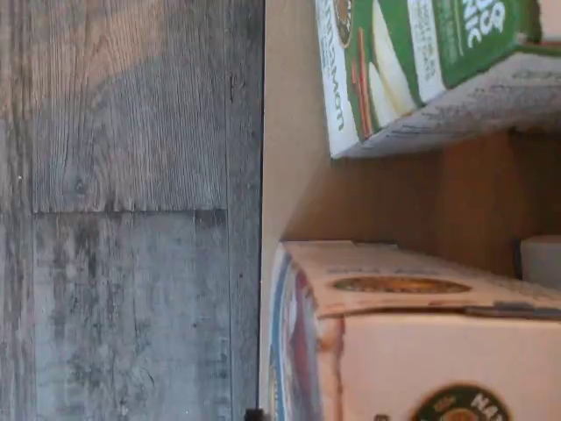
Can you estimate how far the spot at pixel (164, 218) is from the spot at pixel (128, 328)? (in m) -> ~0.080 m
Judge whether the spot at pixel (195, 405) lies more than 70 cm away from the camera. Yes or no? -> no
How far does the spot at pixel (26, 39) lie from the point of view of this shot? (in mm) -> ~365 mm
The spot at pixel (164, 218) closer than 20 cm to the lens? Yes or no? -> no
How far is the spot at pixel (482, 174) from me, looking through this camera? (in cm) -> ~29.9 cm
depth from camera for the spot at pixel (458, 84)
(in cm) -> ~11.9 cm
